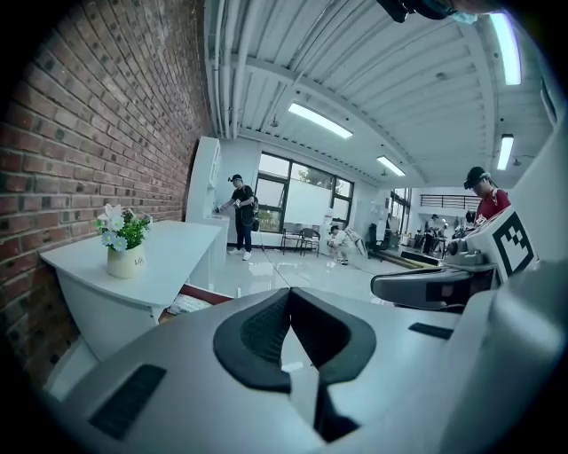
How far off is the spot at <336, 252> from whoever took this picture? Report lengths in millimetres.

3318 millimetres

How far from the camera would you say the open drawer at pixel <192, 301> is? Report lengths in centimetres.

45.8 centimetres

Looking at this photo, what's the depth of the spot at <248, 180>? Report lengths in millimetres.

3064 millimetres

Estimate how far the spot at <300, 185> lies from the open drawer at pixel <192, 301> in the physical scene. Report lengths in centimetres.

376.5 centimetres

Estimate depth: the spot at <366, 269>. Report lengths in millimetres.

2847 millimetres

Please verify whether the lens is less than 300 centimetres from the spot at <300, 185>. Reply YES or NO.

NO

